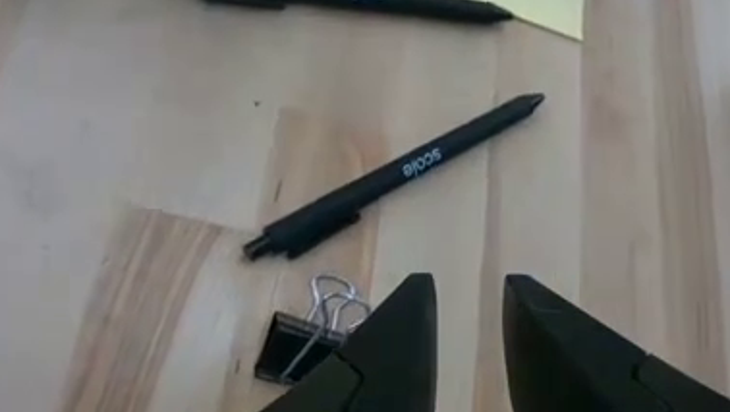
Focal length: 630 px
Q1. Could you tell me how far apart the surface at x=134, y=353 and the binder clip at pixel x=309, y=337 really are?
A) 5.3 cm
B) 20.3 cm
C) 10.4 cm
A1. A

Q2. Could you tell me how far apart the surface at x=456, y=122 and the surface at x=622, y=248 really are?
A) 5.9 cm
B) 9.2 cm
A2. B

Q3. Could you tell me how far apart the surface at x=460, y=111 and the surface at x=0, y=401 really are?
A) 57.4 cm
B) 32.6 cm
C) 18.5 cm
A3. C

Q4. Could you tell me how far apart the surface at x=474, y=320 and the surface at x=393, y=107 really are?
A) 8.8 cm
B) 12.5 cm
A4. A

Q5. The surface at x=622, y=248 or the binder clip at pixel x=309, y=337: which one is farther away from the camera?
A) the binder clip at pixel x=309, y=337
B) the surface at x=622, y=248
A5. B

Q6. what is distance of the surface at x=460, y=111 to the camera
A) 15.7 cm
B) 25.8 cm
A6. B

